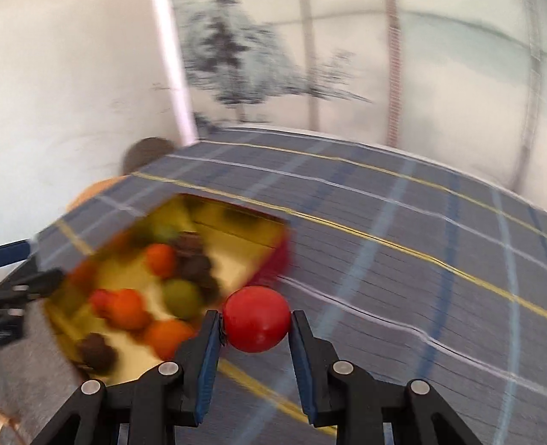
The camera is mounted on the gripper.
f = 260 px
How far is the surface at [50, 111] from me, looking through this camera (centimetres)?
102.2 cm
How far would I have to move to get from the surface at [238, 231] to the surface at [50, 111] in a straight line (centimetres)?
159.1 cm
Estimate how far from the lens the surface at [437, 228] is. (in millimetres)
317 mm
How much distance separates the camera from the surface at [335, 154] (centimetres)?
53.9 cm
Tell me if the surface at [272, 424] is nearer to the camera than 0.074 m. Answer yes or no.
No
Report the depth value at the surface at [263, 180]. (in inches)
17.9 in
